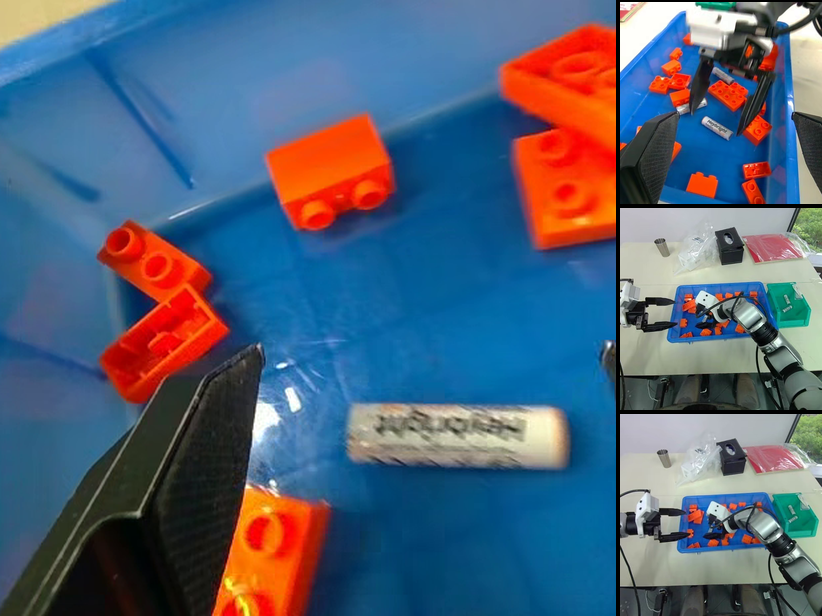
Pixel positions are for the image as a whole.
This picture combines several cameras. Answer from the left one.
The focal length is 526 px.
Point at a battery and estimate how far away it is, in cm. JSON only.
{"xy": [456, 436], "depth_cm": 12.7}
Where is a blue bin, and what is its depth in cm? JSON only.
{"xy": [56, 120], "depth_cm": 13.1}
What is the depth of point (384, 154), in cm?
15.6
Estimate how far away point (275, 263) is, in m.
0.162
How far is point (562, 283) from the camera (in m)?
0.144
